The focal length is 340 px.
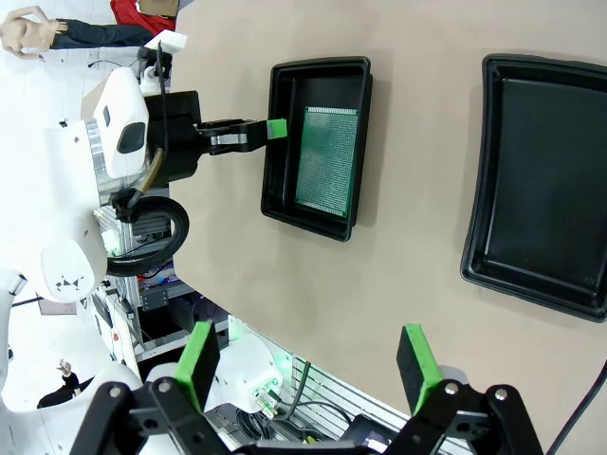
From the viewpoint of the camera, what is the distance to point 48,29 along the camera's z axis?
5.350 ft

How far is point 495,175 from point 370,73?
153 millimetres

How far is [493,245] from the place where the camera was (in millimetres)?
268

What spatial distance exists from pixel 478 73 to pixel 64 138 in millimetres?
360

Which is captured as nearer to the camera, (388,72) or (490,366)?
(490,366)

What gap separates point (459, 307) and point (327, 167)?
8.31 inches

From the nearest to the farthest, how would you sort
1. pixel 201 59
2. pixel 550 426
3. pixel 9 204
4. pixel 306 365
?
pixel 9 204
pixel 550 426
pixel 201 59
pixel 306 365

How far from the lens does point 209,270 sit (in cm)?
61.7

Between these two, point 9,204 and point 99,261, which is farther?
point 99,261

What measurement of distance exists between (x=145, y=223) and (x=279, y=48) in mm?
1956

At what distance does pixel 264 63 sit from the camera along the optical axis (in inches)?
16.94

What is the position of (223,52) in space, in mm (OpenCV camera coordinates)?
(-130, -300, 489)

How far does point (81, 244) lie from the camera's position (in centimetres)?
25.6

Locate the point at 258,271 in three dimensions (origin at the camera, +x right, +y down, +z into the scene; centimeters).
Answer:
(-6.8, 5.4, 51.2)

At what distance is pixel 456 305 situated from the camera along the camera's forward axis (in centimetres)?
30.4

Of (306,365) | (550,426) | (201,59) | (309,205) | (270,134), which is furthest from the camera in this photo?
(306,365)

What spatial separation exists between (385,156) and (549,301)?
0.689ft

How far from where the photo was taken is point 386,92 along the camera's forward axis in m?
0.32

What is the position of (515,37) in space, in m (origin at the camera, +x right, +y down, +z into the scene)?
(0.184, -0.172, 0.216)

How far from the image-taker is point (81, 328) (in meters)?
2.46

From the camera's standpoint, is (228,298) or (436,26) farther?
(228,298)

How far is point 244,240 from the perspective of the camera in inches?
20.56

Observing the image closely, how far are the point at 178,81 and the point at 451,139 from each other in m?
0.55
